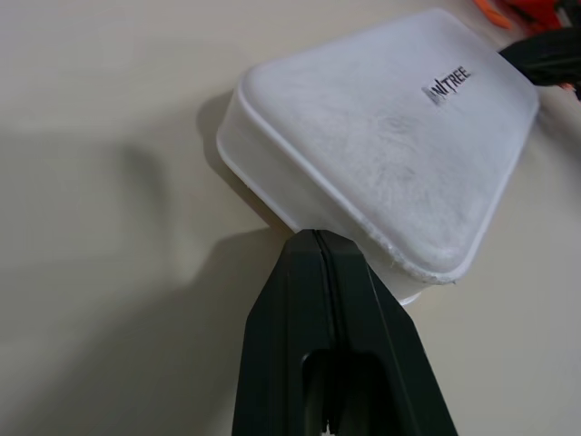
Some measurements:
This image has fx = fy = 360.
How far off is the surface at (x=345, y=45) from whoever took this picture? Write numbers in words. Thirteen centimetres
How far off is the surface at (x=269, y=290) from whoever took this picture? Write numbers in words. Seven centimetres
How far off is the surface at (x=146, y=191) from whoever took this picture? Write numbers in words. Eleven centimetres
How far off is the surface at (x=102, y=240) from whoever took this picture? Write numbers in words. Nine centimetres
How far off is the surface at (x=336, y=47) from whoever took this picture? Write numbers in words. Twelve centimetres
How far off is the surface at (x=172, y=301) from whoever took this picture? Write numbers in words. Nine centimetres
